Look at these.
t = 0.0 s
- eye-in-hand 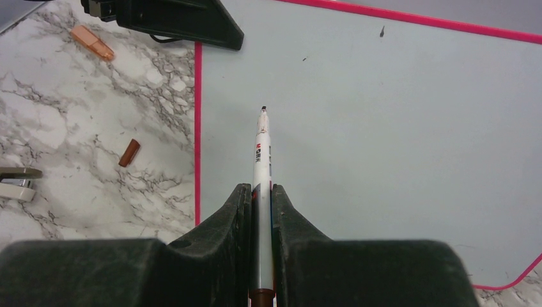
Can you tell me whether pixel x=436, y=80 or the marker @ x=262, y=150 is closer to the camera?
The nearer one is the marker @ x=262, y=150.
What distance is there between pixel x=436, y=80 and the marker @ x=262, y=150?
17.1 cm or so.
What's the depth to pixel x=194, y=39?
That's 20.8 cm.
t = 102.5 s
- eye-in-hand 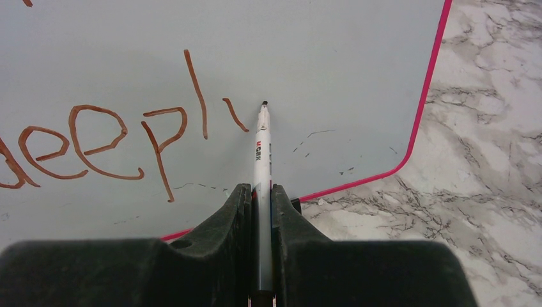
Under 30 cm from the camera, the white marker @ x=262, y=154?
Yes
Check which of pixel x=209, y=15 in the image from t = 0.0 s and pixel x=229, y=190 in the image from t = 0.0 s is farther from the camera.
Farther: pixel x=229, y=190 in the image from t = 0.0 s
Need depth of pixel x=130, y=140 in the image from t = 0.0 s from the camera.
41.2 cm or so.
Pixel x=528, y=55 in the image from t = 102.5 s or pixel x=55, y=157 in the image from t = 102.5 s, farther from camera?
I think pixel x=528, y=55 in the image from t = 102.5 s.
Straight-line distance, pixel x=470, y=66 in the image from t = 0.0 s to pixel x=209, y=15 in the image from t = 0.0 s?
It's about 21.0 cm.
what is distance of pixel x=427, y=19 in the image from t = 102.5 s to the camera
About 17.4 cm from the camera.
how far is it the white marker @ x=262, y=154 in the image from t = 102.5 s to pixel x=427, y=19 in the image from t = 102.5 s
approx 13.7 cm
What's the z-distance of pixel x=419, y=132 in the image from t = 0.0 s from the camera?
About 25.3 cm from the camera.
